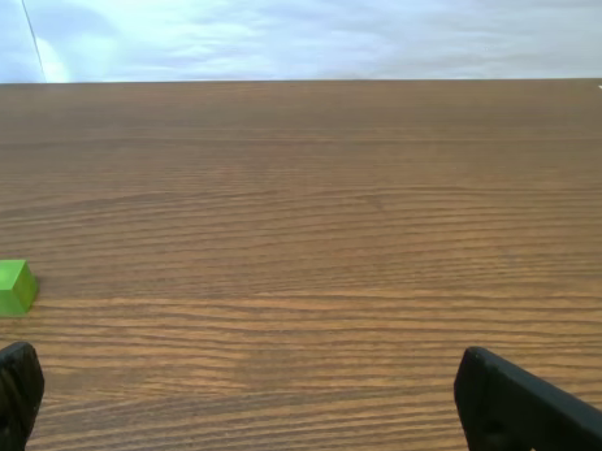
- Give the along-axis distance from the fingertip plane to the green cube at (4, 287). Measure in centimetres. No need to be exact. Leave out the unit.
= 14
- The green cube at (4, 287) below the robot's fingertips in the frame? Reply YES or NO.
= NO
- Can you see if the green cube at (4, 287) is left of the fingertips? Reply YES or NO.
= YES
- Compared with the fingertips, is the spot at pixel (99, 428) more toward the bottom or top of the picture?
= bottom
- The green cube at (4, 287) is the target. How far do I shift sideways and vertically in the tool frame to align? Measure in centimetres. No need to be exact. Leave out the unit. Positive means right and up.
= (-16, -8)
